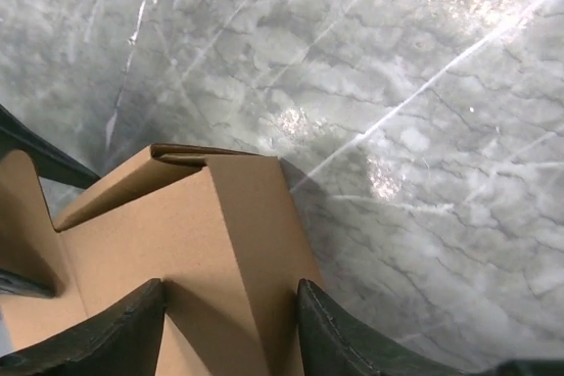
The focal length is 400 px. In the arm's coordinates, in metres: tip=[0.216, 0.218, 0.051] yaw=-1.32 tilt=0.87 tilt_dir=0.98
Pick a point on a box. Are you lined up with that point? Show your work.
Box: pixel (201, 220)
Where the gripper would land if it went straight down: (230, 288)
Error right in the image ≈ 0.002 m
Error up in the image ≈ 0.029 m
Image right, in the arm's axes = (cos(yaw), sin(yaw)) = (cos(-1.32), sin(-1.32)) = (0.248, -0.969)
Image up, in the arm's axes = (-sin(yaw), cos(yaw)) = (0.969, 0.248)
Move = error right × image right + error up × image up = 0.002 × (0.248, -0.969) + 0.029 × (0.969, 0.248) = (0.029, 0.005) m
Target = tip + move = (0.216, 0.218) + (0.029, 0.005) = (0.245, 0.223) m
Length of the move = √(0.029² + 0.005²) = 0.029 m
Lined up (within 0.02 m)? 0.029 ≥ 0.02, so no
